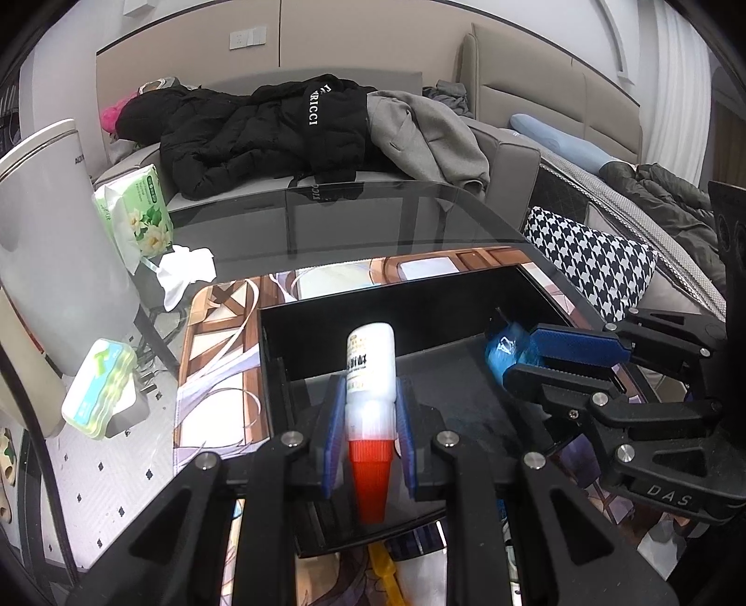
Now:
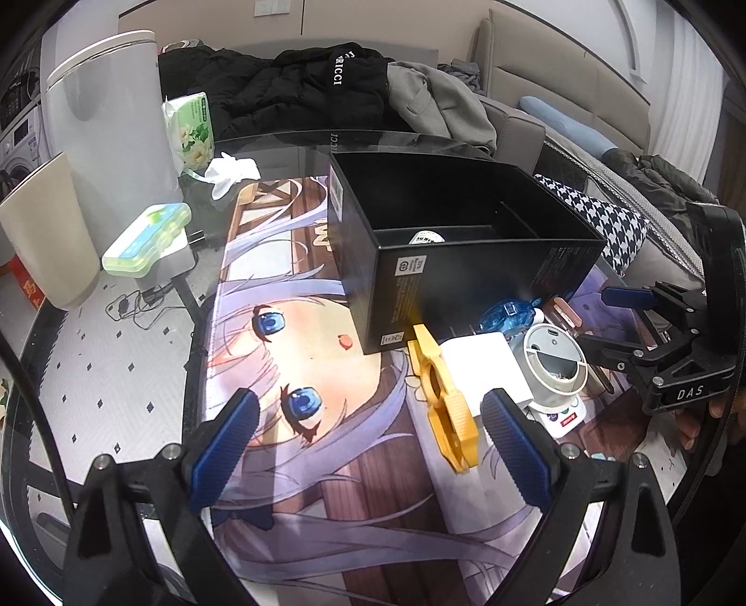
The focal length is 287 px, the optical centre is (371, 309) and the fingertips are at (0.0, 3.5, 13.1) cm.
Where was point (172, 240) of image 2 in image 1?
[120, 393]
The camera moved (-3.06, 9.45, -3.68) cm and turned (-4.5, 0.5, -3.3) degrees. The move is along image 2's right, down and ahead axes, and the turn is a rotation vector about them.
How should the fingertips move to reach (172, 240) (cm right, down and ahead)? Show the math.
Same point in image 1: (120, 393)
Lens distortion: too large to triangulate
Depth: about 18.3 cm
Right of the camera: about -15.8 cm
Down from the camera: about -5.5 cm
Offset = (right, down, depth) - fingertips = (-15.8, -5.5, 18.3) - (0.0, 3.5, 13.1) = (-15.8, -9.0, 5.2) cm
Between the fingers? no
